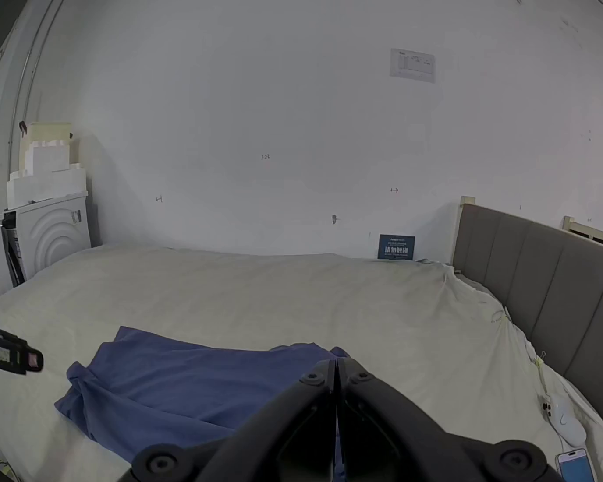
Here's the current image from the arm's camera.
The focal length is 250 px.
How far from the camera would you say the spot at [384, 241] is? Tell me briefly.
1152 mm or so.

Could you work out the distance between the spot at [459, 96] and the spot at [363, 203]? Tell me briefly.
Approximately 744 mm.

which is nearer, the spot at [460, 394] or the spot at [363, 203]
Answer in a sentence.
That's the spot at [460, 394].

